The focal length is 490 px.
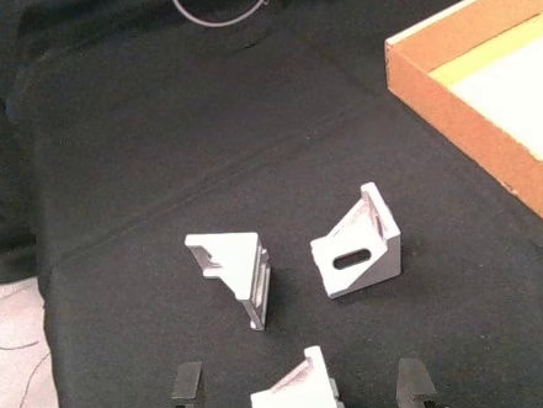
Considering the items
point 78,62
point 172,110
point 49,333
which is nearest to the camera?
point 49,333

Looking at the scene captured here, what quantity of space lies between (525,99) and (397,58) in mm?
88

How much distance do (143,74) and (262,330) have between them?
27.1 centimetres

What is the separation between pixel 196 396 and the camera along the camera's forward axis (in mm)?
143

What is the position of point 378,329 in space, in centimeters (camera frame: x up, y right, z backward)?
(-6.3, 5.4, -24.5)

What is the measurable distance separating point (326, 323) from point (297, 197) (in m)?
0.087

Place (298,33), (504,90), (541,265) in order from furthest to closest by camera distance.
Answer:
(298,33)
(504,90)
(541,265)

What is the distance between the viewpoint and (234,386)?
0.242m

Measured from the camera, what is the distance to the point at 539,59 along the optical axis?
0.335 meters

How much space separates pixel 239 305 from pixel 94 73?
287mm

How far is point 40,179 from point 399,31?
0.307 meters

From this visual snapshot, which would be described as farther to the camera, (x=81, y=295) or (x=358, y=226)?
(x=81, y=295)

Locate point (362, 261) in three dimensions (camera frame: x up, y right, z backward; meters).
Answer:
(-0.032, 0.050, -0.269)

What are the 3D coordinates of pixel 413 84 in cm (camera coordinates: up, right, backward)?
(7.7, 9.1, -31.4)

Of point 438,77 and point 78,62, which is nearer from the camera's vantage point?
point 438,77

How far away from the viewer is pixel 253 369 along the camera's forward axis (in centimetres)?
24.6

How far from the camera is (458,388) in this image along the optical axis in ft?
0.723

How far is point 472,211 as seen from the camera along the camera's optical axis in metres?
0.274

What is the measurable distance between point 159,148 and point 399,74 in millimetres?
179

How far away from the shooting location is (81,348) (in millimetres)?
274

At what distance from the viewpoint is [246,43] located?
0.422 metres

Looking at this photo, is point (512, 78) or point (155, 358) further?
point (512, 78)

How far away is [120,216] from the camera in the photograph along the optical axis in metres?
0.330
